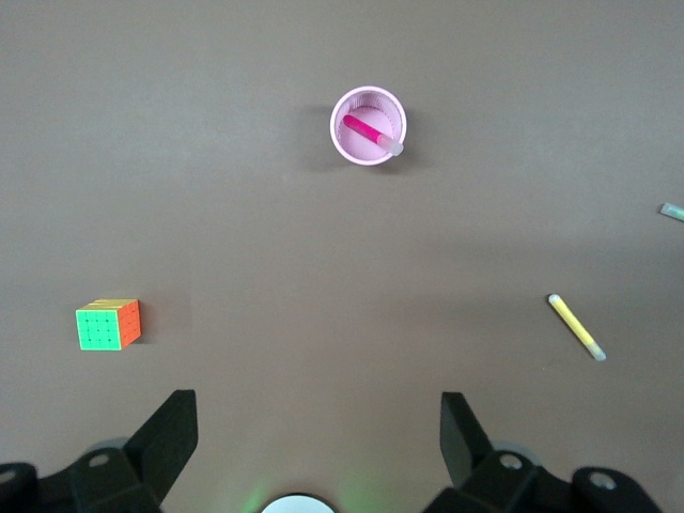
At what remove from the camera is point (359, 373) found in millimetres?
652

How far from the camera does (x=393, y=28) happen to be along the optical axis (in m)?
0.557

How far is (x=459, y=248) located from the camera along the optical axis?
0.612 m

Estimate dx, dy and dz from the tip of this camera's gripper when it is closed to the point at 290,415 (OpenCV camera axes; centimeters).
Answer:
(-7.9, 18.7, 50.3)

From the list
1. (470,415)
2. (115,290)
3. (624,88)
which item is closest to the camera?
(470,415)

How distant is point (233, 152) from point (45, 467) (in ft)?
2.033

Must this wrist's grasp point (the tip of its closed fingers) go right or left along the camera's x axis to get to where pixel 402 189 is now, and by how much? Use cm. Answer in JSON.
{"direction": "right", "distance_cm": 9.3}

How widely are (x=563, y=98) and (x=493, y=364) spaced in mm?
402

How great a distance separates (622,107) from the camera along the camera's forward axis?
22.51 inches

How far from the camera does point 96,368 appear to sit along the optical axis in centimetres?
65.8

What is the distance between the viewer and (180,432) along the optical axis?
137 mm

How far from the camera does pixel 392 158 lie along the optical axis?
0.589 m

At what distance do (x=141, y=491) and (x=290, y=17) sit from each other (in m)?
0.604

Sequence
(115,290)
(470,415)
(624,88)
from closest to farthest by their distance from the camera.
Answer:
(470,415) → (624,88) → (115,290)

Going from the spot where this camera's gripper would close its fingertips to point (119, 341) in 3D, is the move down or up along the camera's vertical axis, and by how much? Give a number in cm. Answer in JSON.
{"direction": "down", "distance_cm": 5.3}

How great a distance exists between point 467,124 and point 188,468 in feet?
2.304

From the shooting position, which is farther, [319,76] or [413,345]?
[413,345]

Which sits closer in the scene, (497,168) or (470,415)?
(470,415)

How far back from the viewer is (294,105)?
578mm

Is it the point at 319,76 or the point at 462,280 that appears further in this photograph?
the point at 462,280

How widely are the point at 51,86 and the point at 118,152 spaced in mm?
124

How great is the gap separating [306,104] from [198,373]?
1.456 feet

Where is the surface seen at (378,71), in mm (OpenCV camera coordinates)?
(46, -262, 568)

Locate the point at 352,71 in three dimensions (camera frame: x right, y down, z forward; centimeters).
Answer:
(1.0, -26.2, 56.9)

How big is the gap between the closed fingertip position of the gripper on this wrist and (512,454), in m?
0.078

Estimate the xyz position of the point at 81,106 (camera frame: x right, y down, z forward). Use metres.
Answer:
(-0.374, -0.220, 0.583)

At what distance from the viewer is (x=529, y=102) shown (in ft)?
1.878
